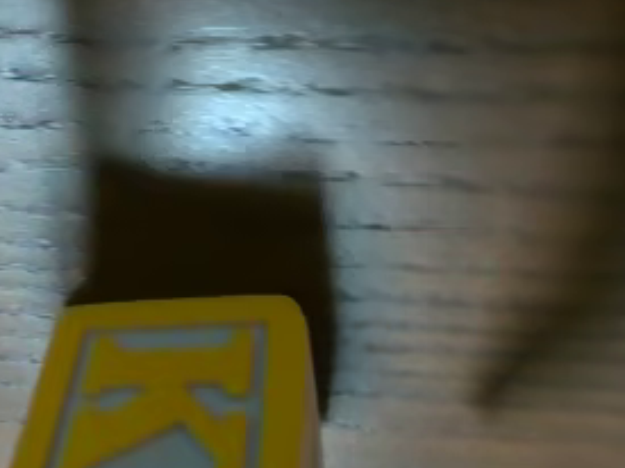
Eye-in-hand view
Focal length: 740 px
When the point at (148, 326) and the point at (432, 466) are compared by camera distance, the farther is the point at (432, 466).
Between the point at (162, 157) and the point at (548, 382), the greater distance from the camera belongs to the point at (548, 382).
From where the picture was taken, the point at (198, 464) is about 2.7 in away.
The estimated distance from the point at (432, 466) to the point at (371, 287) is 1.5 in.
From the lens, the point at (603, 330) is about 3.6 in away.
The point at (371, 287) has a depth from the camera of 3.4 in.
Taking depth into account, the point at (148, 326) and the point at (548, 382) are 2.1 in apart.
The real-world distance between the point at (603, 330) and the point at (162, 157) is approximately 2.2 in.
